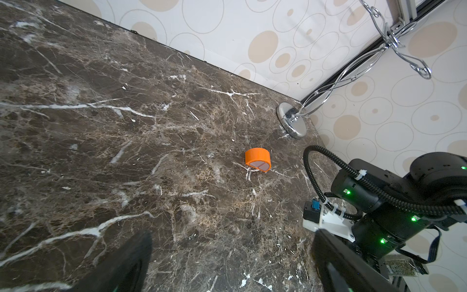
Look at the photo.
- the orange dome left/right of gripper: right
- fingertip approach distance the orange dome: 0.250m
